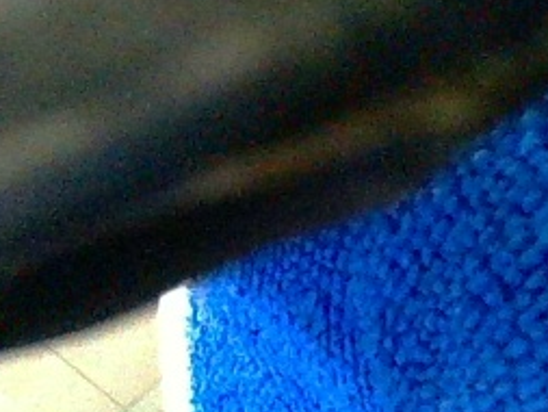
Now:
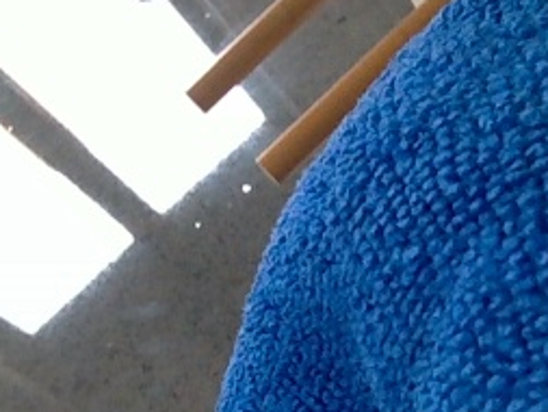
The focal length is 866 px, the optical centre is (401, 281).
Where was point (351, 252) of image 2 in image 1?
moved
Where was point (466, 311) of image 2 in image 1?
moved
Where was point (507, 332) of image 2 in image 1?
moved
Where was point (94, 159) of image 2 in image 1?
hidden
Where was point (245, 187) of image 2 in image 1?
hidden
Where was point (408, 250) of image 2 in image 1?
moved
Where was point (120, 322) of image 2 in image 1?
out of view
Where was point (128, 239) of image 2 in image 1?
out of view
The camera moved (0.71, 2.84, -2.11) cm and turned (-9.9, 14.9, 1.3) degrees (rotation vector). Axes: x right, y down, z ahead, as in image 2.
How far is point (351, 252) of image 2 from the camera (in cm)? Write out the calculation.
Same point in image 1: it moved, so can't triangulate
Estimated depth ≈ 8.3 cm
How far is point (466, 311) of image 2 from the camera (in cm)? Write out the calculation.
Same point in image 1: it moved, so can't triangulate
Estimated depth ≈ 6.9 cm
